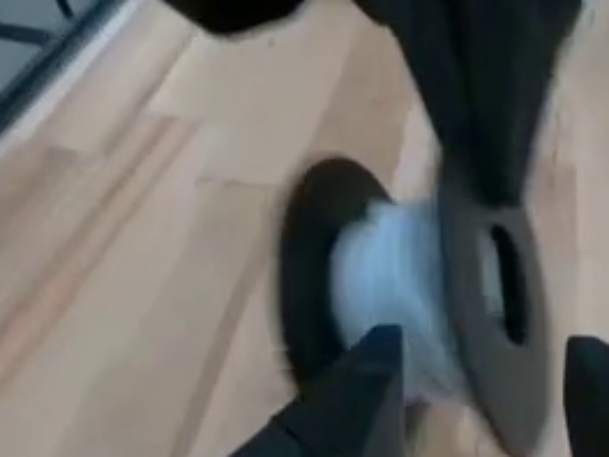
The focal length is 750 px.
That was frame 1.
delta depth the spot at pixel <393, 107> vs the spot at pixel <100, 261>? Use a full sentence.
How much farther the spot at pixel <393, 107> is than the spot at pixel <100, 261> from the camera: 0.078m.
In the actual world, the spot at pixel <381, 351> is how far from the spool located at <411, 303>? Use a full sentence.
Measured in 3D, the distance from the spot at pixel <381, 351> to the spool located at <411, 303> is 0.044m.
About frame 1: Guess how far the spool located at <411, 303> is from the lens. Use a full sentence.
The camera is separated from the spool located at <411, 303> by 0.137m.
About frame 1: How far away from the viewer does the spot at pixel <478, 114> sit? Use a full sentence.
The spot at pixel <478, 114> lies at roughly 0.148m from the camera.
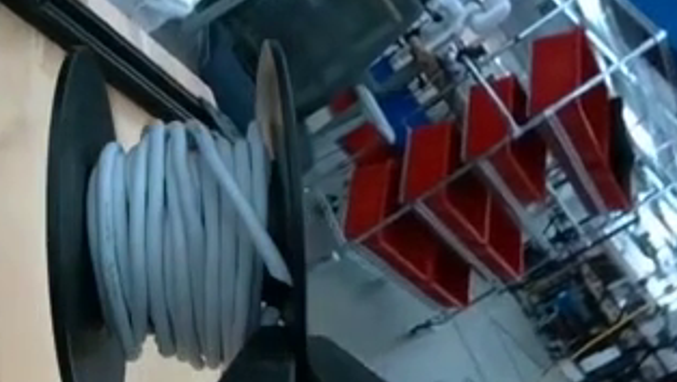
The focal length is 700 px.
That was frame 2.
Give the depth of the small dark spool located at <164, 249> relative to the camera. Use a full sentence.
In this image, the depth of the small dark spool located at <164, 249> is roughly 0.115m.
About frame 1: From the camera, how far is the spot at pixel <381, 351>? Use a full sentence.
In camera coordinates, the spot at pixel <381, 351> has a depth of 0.095m.
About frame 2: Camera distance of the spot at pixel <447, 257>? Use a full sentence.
The depth at the spot at pixel <447, 257> is 3.910m.
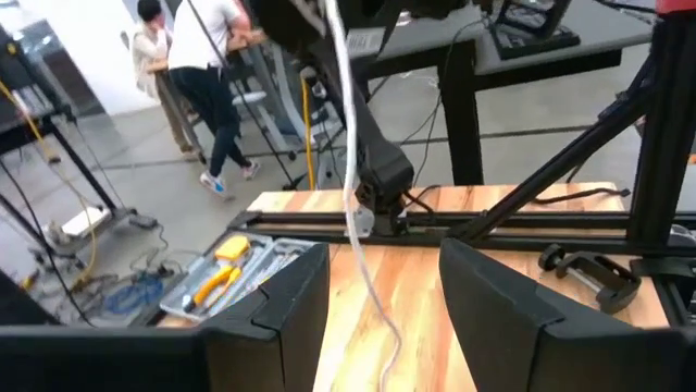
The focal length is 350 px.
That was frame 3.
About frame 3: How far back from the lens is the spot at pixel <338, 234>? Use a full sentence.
The estimated depth of the spot at pixel <338, 234> from the camera is 0.668m.
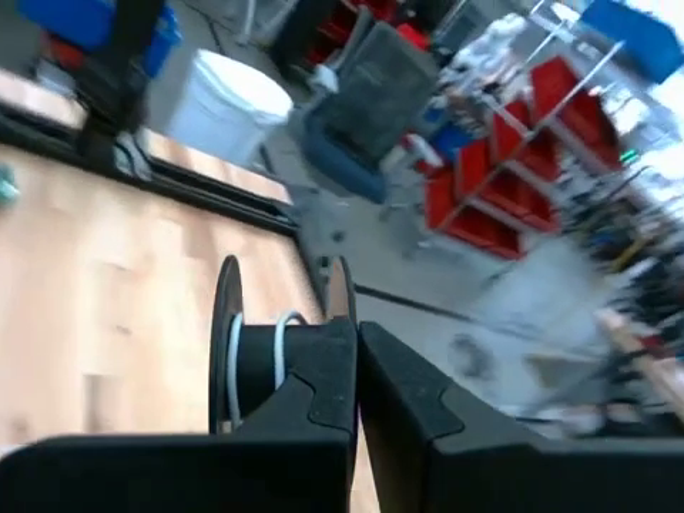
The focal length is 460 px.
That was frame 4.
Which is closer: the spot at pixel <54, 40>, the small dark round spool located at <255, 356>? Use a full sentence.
The nearer to the camera, of the spot at pixel <54, 40> and the small dark round spool located at <255, 356>, is the small dark round spool located at <255, 356>.
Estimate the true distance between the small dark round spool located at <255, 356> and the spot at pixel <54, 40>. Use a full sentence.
The distance from the small dark round spool located at <255, 356> to the spot at pixel <54, 40> is 2.130m.
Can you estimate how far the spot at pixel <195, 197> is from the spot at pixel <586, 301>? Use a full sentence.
The distance separating the spot at pixel <586, 301> and the spot at pixel <195, 197> is roughly 5.597m.
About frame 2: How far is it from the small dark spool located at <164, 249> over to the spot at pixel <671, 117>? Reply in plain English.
Straight-line distance, the small dark spool located at <164, 249> to the spot at pixel <671, 117>: 3.770m.
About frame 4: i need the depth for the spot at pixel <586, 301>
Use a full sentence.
Looking through the camera, the spot at pixel <586, 301> is about 5.412m away.
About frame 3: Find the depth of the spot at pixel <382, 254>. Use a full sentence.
The camera is separated from the spot at pixel <382, 254> by 0.613m.
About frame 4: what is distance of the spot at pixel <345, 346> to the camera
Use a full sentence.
The spot at pixel <345, 346> sits 0.088m from the camera.
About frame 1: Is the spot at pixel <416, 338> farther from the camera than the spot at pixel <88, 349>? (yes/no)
no
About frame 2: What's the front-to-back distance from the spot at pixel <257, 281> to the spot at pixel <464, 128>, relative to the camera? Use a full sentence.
The additional distance from the camera to the spot at pixel <464, 128>, beyond the spot at pixel <257, 281>, is 3.234m.
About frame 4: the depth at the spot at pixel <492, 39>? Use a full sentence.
Relative to the camera, the spot at pixel <492, 39> sits at a depth of 3.168m.
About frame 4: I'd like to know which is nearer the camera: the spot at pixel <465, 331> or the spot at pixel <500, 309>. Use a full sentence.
In the comparison between the spot at pixel <465, 331> and the spot at pixel <500, 309>, the closer to the camera is the spot at pixel <465, 331>.
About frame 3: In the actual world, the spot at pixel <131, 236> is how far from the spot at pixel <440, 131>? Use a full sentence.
The straight-line distance between the spot at pixel <131, 236> and the spot at pixel <440, 131> is 2.448m.
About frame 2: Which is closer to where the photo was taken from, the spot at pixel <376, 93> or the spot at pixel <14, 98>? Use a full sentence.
Of the spot at pixel <14, 98> and the spot at pixel <376, 93>, the one nearer the lens is the spot at pixel <14, 98>.
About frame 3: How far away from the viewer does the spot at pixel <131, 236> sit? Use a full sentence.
The range from the camera to the spot at pixel <131, 236> is 2.612m.
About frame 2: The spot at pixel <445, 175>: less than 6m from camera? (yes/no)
yes
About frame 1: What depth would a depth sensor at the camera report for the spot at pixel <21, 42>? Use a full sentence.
Looking through the camera, the spot at pixel <21, 42> is about 1.846m away.
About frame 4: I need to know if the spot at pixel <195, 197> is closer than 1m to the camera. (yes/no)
yes
